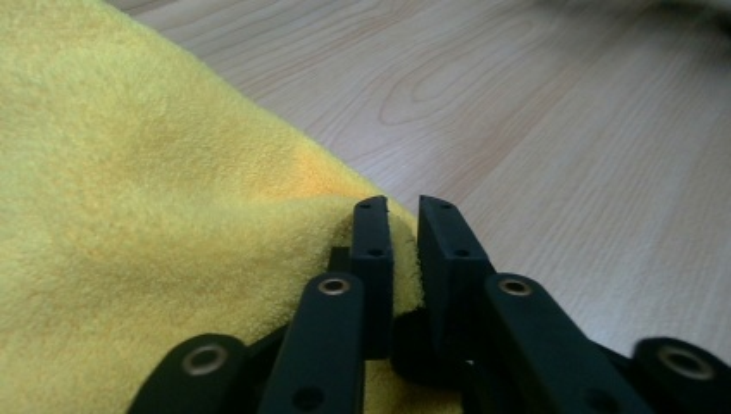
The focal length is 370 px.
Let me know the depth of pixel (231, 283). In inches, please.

3.6 in

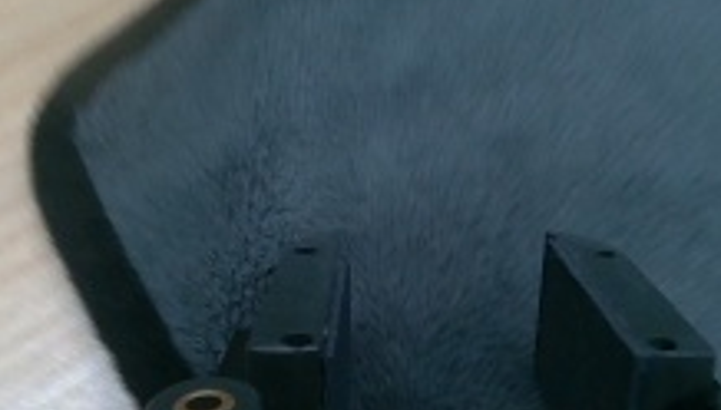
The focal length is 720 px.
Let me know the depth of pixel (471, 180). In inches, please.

4.7 in

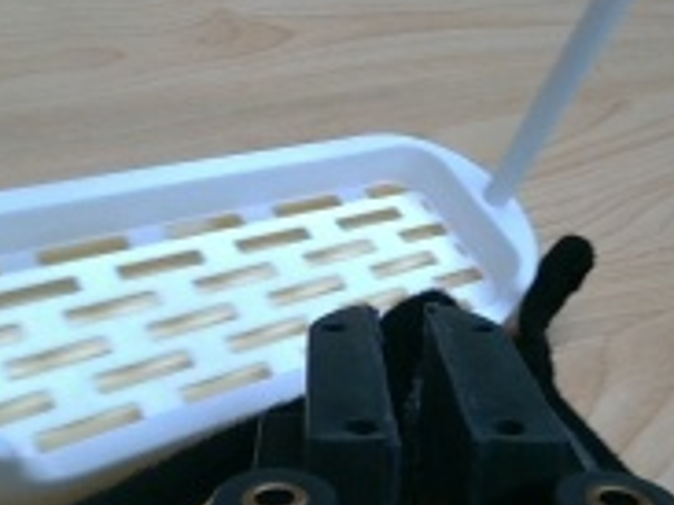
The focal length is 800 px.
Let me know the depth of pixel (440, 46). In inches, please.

13.0 in

